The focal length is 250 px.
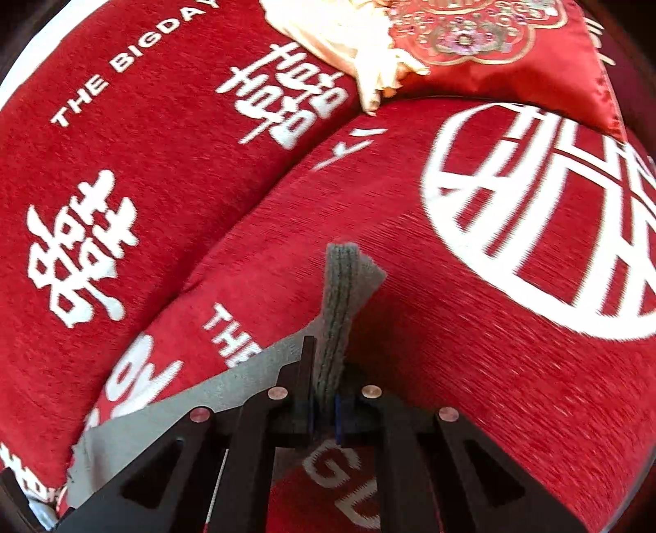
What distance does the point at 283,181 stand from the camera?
29.7 centimetres

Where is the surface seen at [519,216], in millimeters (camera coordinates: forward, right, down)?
(119, 124, -40)

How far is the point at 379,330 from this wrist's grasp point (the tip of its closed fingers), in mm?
34

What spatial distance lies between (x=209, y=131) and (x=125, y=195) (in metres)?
0.126

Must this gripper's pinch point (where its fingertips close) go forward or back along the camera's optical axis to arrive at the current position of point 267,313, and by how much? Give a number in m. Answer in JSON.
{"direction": "forward", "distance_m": 0.079}

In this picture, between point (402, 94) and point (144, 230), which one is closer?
point (144, 230)

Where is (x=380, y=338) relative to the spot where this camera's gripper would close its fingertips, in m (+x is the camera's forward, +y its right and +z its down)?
(0.007, 0.032, -0.004)

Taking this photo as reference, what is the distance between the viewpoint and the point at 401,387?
11.7 centimetres

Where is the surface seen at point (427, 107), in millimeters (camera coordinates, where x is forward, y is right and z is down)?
(241, 132, -216)

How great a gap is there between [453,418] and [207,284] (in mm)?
285

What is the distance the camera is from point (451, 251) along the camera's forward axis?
13.5 centimetres

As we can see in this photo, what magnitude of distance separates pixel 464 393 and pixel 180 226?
0.302 m

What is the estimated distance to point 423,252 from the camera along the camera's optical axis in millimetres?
145

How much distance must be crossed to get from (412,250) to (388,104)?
0.284m

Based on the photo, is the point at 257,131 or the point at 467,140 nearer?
the point at 467,140

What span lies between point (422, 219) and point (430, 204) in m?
0.014

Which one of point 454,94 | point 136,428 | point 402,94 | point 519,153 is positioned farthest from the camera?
point 402,94

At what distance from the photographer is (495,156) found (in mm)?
151

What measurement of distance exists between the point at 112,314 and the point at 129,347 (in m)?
0.074

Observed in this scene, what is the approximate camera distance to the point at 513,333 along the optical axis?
9.6cm

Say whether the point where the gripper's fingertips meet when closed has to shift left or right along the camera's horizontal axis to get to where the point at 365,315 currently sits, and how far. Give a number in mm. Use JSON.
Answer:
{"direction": "right", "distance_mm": 25}

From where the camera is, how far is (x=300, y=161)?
0.303m

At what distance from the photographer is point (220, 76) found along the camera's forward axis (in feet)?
0.733

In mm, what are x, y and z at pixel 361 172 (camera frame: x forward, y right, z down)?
(224, 38, -102)

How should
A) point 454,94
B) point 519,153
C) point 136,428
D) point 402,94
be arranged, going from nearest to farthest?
1. point 519,153
2. point 136,428
3. point 454,94
4. point 402,94

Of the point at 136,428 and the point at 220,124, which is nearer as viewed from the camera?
the point at 136,428

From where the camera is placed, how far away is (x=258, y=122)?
258 millimetres
